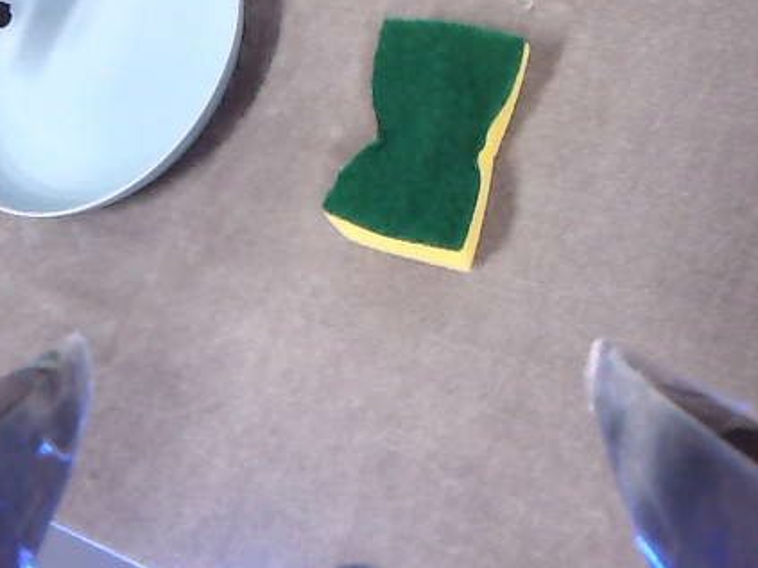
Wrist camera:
Measure the gap from the fingertips to the light-blue plate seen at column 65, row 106.
37 centimeters.

How far do I need to slide sideways to line up with the sponge seen at column 411, row 196?
3 centimeters to the right.

What's the camera depth reading for the sponge seen at column 411, row 196?
34 centimeters.

